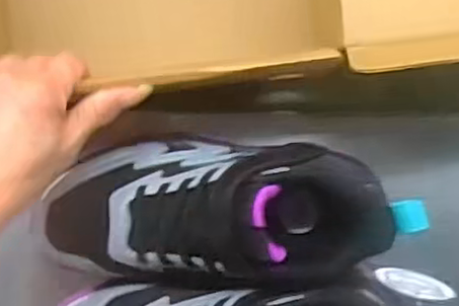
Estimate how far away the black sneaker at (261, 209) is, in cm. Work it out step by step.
Edge pixels: (44, 204), (428, 219)
Actual size across the line of sight: about 22.5 cm
Size in pixels = sqrt((428 - 44)^2 + (219 - 204)^2) = 384 px
Focal length: about 680 px
Depth = focal length * actual size / size in pixels = 680 * 22.5 / 384 = 39.8 cm
